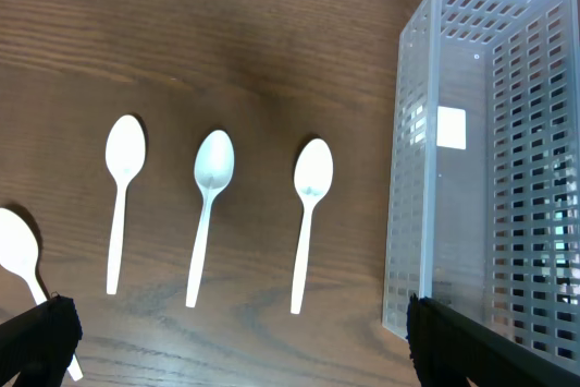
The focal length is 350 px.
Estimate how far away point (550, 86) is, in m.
0.311
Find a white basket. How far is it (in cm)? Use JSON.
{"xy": [483, 241], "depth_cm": 35.4}
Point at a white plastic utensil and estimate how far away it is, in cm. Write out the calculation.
Pixel: (216, 153)
Edges: (190, 307), (220, 130)
Apparent size = sqrt((220 - 190)^2 + (307 - 130)^2) = 180 px
Physical size ≈ 16.8 cm
Distance from the camera = focal length * physical size / apparent size = 350 * 16.8 / 180 = 32.7 cm
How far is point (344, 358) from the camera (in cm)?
32.8
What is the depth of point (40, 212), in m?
0.334
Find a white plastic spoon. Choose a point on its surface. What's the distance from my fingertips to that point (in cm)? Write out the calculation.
Where the fingertips would meet: pixel (235, 316), depth ≈ 9.5 cm
White plastic spoon: pixel (315, 162), depth ≈ 34.6 cm
Ahead = object depth - fingertip depth = 34.6 - 9.5 = 25.1 cm
Right of the fingertips ≈ 7.5 cm
Down from the fingertips ≈ -6.1 cm
Total distance = sqrt(ahead^2 + right^2 + down^2) = sqrt(25.1^2 + 7.5^2 + (-6.1)^2) = 26.9 cm
